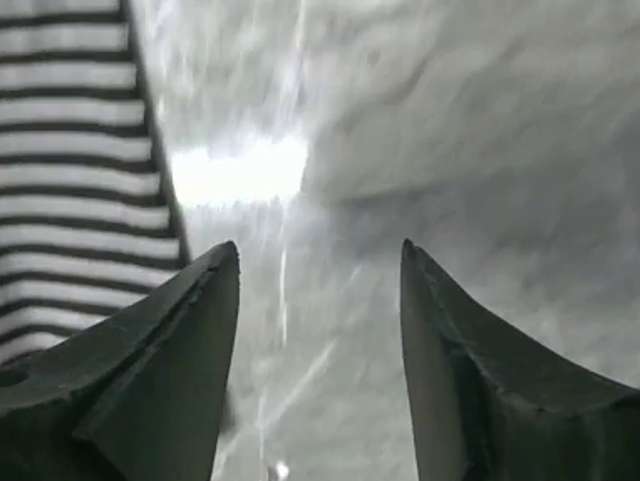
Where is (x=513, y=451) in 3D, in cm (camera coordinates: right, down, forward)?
(1.6, 1.7, 5.4)

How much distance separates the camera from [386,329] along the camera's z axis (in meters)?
0.180

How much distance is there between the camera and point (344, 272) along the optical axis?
0.177 meters

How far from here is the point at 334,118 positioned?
0.522ft

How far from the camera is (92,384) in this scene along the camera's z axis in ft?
0.246

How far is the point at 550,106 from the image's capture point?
14.3cm

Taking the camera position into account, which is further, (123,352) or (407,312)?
(407,312)

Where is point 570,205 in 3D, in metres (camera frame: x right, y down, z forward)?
(0.058, -0.008, 0.151)

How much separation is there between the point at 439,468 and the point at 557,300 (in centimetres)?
8.4

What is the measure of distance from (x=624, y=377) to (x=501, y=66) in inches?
3.33

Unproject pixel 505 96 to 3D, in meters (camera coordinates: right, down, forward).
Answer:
(0.042, -0.032, 0.145)

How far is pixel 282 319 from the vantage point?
7.46 inches

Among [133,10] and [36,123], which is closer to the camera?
[133,10]

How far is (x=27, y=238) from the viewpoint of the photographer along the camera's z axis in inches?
8.10

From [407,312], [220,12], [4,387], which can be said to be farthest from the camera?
[220,12]

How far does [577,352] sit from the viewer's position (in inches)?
6.55

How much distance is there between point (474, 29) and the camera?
0.460 ft

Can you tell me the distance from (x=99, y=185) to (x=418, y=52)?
99mm

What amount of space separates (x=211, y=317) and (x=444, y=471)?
0.054m

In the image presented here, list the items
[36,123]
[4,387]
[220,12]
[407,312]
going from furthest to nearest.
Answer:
[36,123] → [220,12] → [407,312] → [4,387]

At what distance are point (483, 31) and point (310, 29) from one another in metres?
0.040

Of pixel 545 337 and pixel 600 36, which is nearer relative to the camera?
pixel 600 36

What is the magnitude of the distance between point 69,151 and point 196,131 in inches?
1.65
